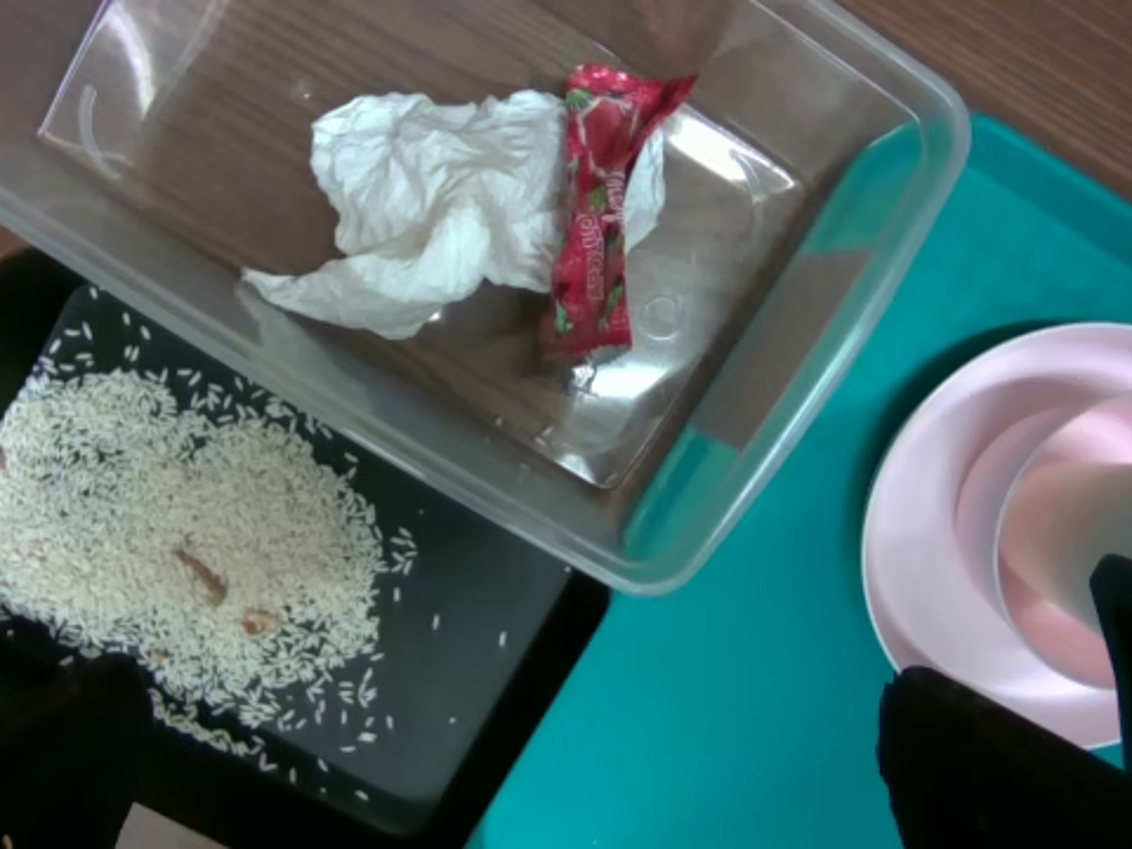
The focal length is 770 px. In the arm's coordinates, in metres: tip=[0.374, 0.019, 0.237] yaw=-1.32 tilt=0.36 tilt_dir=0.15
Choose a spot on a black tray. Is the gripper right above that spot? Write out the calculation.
Black tray: pixel (486, 581)
Going straight down, the gripper lands at: (498, 481)
Gap right in the image ≈ -0.003 m
Gap up in the image ≈ -0.059 m
Image right, in the arm's axes = (cos(yaw), sin(yaw)) = (cos(-1.32), sin(-1.32)) = (0.248, -0.969)
Image up, in the arm's axes = (-sin(yaw), cos(yaw)) = (0.969, 0.248)
Move = gap right × image right + gap up × image up = -0.003 × (0.248, -0.969) + (-0.059) × (0.969, 0.248) = (-0.058, -0.012) m
Target = tip + move = (0.374, 0.019) + (-0.058, -0.012) = (0.316, 0.007) m
Length of the move = √((-0.058)² + (-0.012)²) = 0.059 m
Lined up (within 0.02 m)? 0.059 ≥ 0.02, so no
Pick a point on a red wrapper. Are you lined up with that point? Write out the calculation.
Red wrapper: pixel (619, 102)
Going straight down, the gripper lands at: (498, 481)
Gap right in the image ≈ 0.046 m
Gap up in the image ≈ 0.141 m
Image right, in the arm's axes = (cos(yaw), sin(yaw)) = (cos(-1.32), sin(-1.32)) = (0.248, -0.969)
Image up, in the arm's axes = (-sin(yaw), cos(yaw)) = (0.969, 0.248)
Move = gap right × image right + gap up × image up = 0.046 × (0.248, -0.969) + 0.141 × (0.969, 0.248) = (0.148, -0.010) m
Target = tip + move = (0.374, 0.019) + (0.148, -0.010) = (0.522, 0.009) m
Length of the move = √(0.148² + (-0.010)²) = 0.148 m
Lined up (within 0.02 m)? 0.148 ≥ 0.02, so no
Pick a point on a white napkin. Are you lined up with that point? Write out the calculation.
White napkin: pixel (439, 175)
Going straight down, the gripper lands at: (498, 481)
Gap right in the image ≈ -0.022 m
Gap up in the image ≈ 0.107 m
Image right, in the arm's axes = (cos(yaw), sin(yaw)) = (cos(-1.32), sin(-1.32)) = (0.248, -0.969)
Image up, in the arm's axes = (-sin(yaw), cos(yaw)) = (0.969, 0.248)
Move = gap right × image right + gap up × image up = -0.022 × (0.248, -0.969) + 0.107 × (0.969, 0.248) = (0.098, 0.048) m
Target = tip + move = (0.374, 0.019) + (0.098, 0.048) = (0.472, 0.067) m
Length of the move = √(0.098² + 0.048²) = 0.109 m
Lined up (within 0.02 m)? 0.109 ≥ 0.02, so no
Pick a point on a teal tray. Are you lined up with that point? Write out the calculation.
Teal tray: pixel (701, 744)
Going straight down, the gripper lands at: (498, 481)
Gap right in the image ≈ 0.097 m
Gap up in the image ≈ -0.137 m
Image right, in the arm's axes = (cos(yaw), sin(yaw)) = (cos(-1.32), sin(-1.32)) = (0.248, -0.969)
Image up, in the arm's axes = (-sin(yaw), cos(yaw)) = (0.969, 0.248)
Move = gap right × image right + gap up × image up = 0.097 × (0.248, -0.969) + (-0.137) × (0.969, 0.248) = (-0.109, -0.128) m
Target = tip + move = (0.374, 0.019) + (-0.109, -0.128) = (0.265, -0.109) m
Length of the move = √((-0.109)² + (-0.128)²) = 0.168 m
Lined up (within 0.02 m)? 0.168 ≥ 0.02, so no
